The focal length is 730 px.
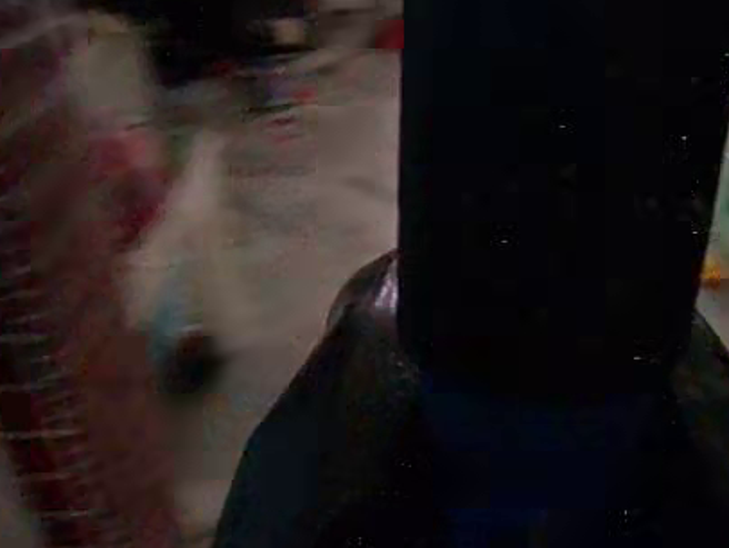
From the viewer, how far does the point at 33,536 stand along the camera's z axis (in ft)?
2.16

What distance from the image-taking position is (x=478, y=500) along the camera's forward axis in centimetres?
6.6

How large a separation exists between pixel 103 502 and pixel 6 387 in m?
0.13

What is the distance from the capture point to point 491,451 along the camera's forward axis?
0.215ft

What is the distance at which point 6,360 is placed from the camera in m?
0.55

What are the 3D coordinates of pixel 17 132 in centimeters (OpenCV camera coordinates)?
(-21.8, -9.0, 48.2)

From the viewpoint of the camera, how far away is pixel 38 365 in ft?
1.81

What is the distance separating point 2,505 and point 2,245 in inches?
11.30

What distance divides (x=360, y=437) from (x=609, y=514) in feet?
0.09

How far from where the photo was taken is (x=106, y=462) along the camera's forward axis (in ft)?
2.03

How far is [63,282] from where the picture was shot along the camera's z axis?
538mm

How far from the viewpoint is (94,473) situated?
61.2 cm

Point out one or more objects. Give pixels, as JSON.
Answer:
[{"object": "blue handle", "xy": [541, 482]}]

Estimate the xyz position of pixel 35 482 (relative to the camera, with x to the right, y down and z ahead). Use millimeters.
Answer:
(-260, 165, 616)

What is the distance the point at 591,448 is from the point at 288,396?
0.03m
